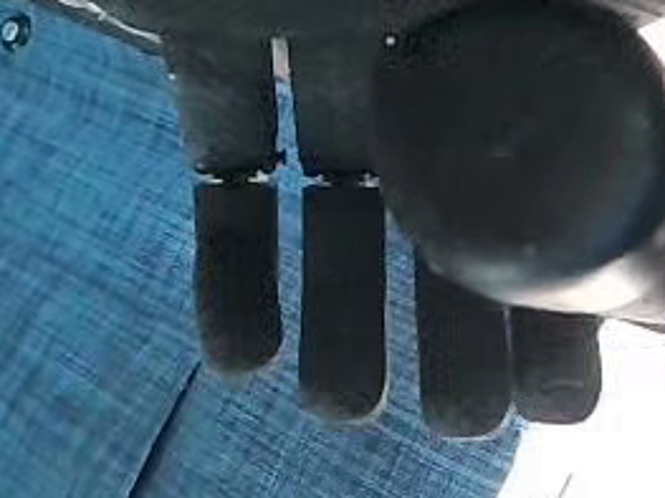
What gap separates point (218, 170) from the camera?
0.149 metres

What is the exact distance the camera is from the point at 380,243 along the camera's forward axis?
0.137 metres

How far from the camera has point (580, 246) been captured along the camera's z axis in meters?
0.078

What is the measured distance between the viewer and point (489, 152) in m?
0.083

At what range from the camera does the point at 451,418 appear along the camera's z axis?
135 millimetres

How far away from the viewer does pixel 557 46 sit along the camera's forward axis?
0.256 ft

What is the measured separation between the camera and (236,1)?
7.4 cm

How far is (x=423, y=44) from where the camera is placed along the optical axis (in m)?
0.090

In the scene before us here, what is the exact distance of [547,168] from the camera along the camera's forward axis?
0.078 meters
